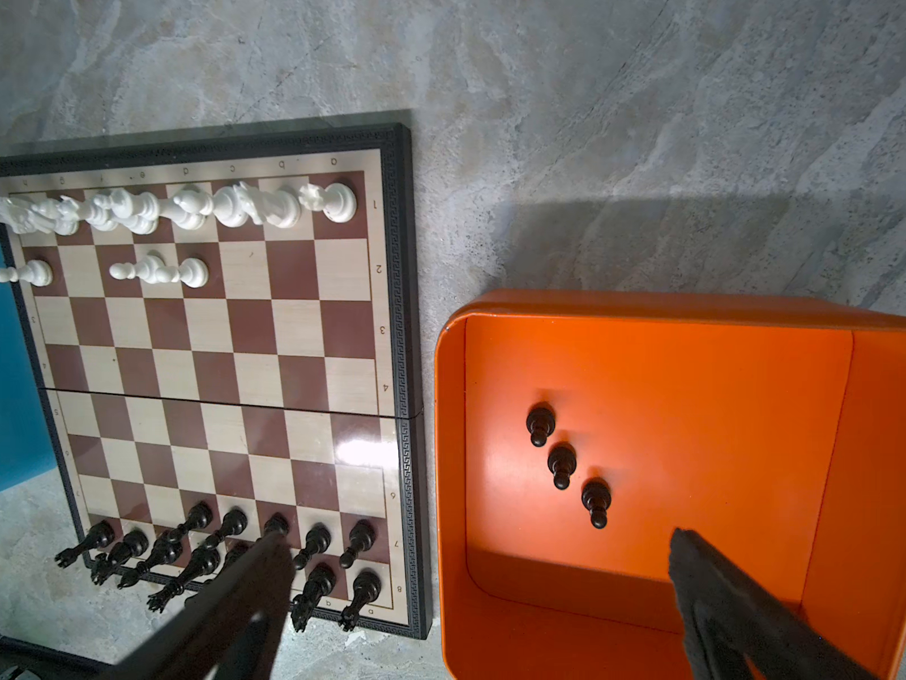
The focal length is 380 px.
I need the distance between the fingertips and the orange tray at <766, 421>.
Distance is 172 mm.
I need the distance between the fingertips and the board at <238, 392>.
Distance is 208 mm.
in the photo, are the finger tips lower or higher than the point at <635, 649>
In the photo, the finger tips appear higher than the point at <635, 649>.
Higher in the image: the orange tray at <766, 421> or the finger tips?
The orange tray at <766, 421> is higher in the image.
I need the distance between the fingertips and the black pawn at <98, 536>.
Distance is 351 mm.
